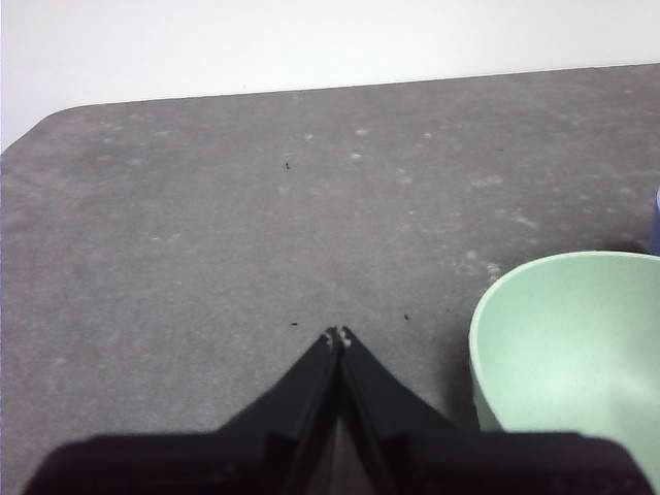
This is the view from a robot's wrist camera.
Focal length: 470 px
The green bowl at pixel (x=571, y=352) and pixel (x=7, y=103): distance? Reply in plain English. The direct distance between the green bowl at pixel (x=571, y=352) and pixel (x=7, y=103) works out to 0.803 m.
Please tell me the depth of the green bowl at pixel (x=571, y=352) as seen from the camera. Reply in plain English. The z-distance from the camera to the green bowl at pixel (x=571, y=352) is 0.248 m.
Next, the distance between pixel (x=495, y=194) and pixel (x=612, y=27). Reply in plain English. The distance separating pixel (x=495, y=194) and pixel (x=612, y=27) is roughly 0.503 m.
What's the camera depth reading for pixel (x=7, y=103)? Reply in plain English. Seen from the camera, pixel (x=7, y=103) lies at a depth of 0.694 m.
